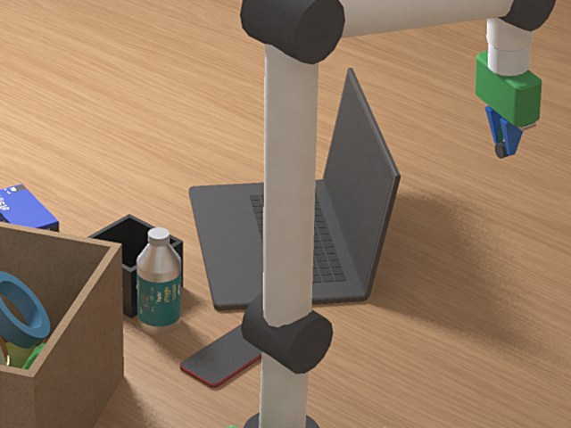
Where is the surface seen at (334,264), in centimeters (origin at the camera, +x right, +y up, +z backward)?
(7.6, -7.8, -240.7)

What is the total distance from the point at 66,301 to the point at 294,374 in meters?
0.365

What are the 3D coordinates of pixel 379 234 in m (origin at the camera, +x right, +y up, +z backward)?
(0.139, -0.031, -2.290)

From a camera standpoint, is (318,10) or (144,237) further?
(144,237)

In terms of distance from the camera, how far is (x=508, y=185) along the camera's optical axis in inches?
104.69

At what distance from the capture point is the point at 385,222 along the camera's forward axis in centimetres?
227.5

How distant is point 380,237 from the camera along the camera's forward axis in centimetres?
228.7

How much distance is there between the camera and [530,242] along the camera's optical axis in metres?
2.506

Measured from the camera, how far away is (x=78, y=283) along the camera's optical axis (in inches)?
82.51

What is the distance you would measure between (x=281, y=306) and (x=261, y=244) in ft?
1.859

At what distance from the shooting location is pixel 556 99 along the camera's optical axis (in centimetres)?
293.7

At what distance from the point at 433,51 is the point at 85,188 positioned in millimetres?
853

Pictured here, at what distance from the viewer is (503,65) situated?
6.648 feet

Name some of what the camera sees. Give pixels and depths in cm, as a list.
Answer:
- laptop (338, 217): 251.4 cm
- phone (221, 359): 219.7 cm

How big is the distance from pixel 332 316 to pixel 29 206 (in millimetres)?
505

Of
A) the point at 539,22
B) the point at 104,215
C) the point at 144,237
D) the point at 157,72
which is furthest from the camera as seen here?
the point at 157,72

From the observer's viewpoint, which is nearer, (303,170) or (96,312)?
(303,170)

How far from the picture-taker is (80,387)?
1.990 metres
